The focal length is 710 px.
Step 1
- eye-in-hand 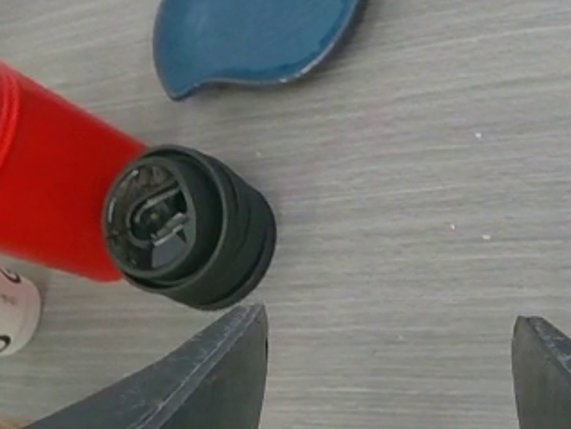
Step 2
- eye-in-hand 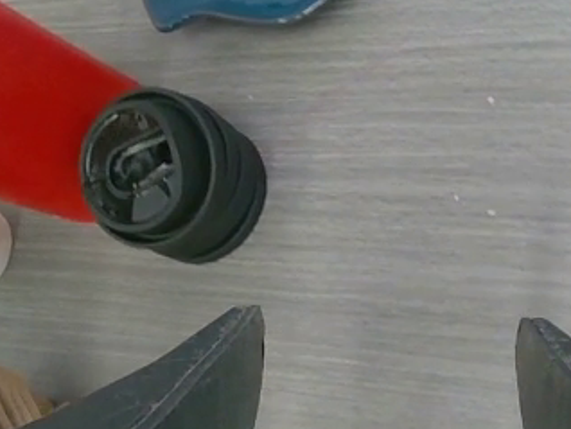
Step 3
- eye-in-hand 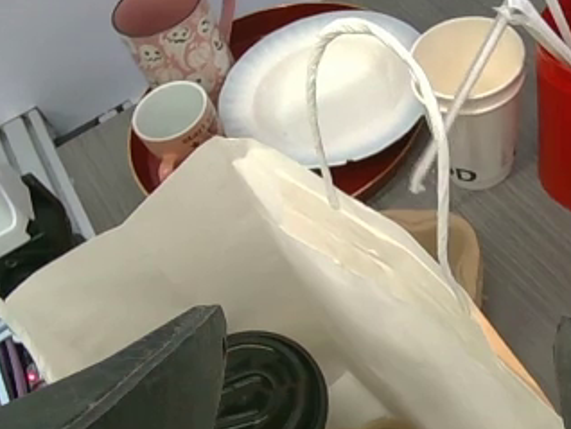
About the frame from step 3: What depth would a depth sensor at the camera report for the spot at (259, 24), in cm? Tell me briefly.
Roughly 79.0 cm.
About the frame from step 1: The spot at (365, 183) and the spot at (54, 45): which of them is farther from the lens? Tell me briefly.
That would be the spot at (54, 45).
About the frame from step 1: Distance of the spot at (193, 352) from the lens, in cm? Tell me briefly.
Close to 11.8 cm.
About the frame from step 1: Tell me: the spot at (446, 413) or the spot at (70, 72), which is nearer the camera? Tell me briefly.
Should be the spot at (446, 413).
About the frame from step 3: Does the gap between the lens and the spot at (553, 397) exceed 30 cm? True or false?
true
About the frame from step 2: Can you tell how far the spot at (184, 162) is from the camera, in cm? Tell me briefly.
Depth: 37.8 cm.
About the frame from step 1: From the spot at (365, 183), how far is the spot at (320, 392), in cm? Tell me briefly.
Around 13.0 cm.
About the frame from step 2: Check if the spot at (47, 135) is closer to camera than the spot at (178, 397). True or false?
false
